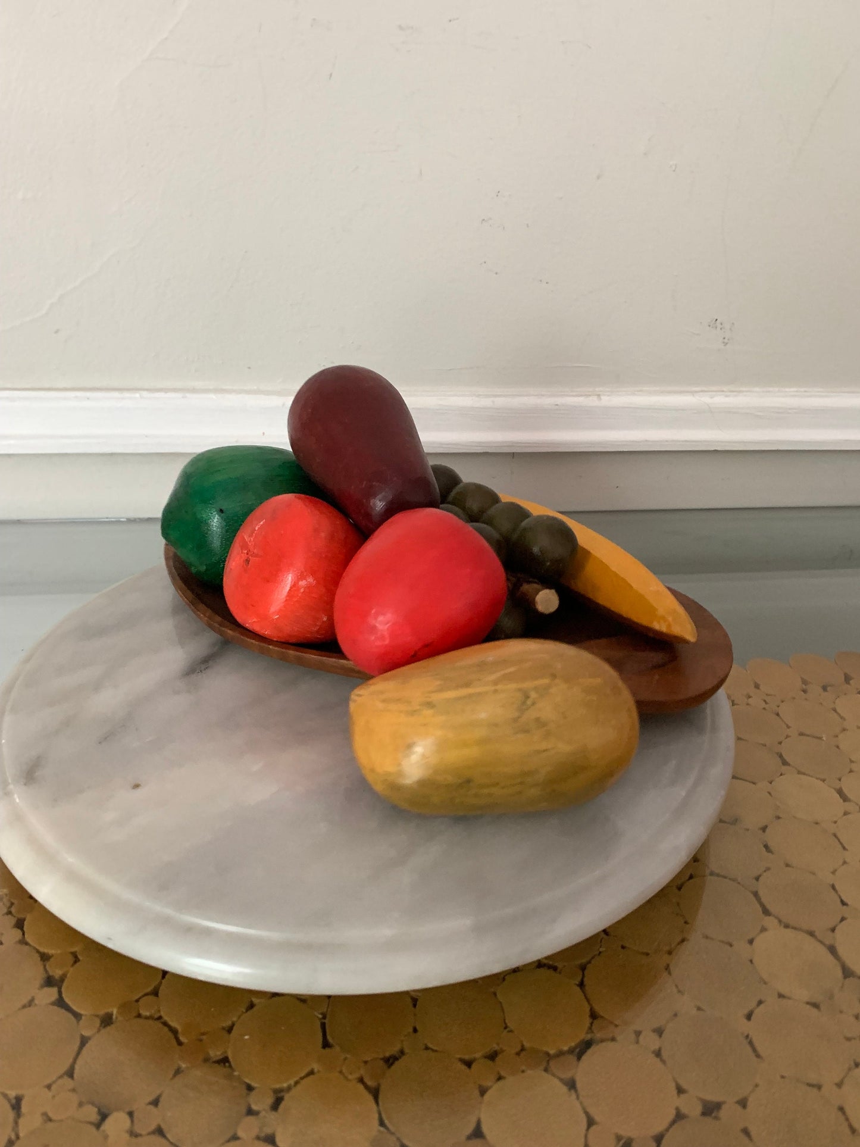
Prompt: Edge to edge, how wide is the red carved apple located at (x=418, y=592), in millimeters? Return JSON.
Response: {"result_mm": 76}

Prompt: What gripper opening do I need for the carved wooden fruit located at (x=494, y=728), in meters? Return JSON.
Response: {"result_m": 0.064}

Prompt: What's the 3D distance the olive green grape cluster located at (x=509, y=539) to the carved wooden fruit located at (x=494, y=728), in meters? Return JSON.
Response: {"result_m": 0.145}

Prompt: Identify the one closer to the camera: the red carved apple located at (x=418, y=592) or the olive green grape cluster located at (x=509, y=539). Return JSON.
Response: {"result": "red carved apple"}

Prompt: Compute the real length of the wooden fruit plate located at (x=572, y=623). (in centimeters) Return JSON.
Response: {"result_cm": 26.4}

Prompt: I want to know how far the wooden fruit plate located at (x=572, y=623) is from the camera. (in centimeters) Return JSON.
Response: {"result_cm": 53.1}

